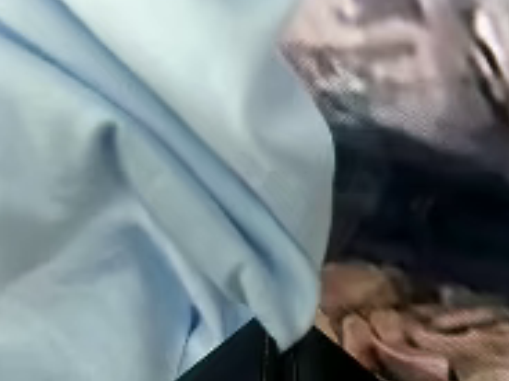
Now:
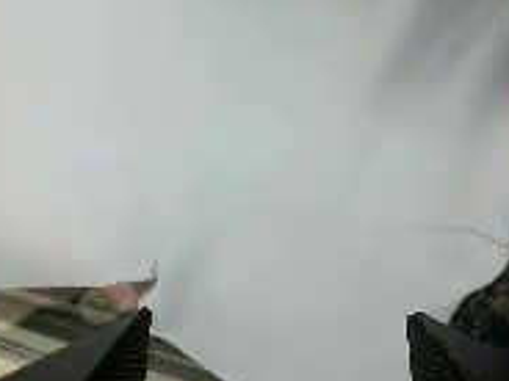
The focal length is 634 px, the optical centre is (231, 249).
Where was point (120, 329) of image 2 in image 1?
on the gripper
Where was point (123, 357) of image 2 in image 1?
on the gripper
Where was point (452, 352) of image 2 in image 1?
on the gripper
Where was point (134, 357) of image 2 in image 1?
on the gripper
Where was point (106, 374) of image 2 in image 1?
on the gripper
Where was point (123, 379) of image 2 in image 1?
on the gripper
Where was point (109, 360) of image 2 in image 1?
on the gripper
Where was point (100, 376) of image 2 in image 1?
on the gripper
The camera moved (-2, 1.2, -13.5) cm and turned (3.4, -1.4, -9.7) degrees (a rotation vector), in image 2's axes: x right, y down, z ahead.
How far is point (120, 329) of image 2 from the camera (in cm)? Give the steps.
In image 1: it moves with the camera, so can't triangulate
Depth by eye ≈ 15.9 cm
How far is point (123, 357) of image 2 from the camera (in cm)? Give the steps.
In image 1: it moves with the camera, so can't triangulate
Depth by eye ≈ 15.7 cm
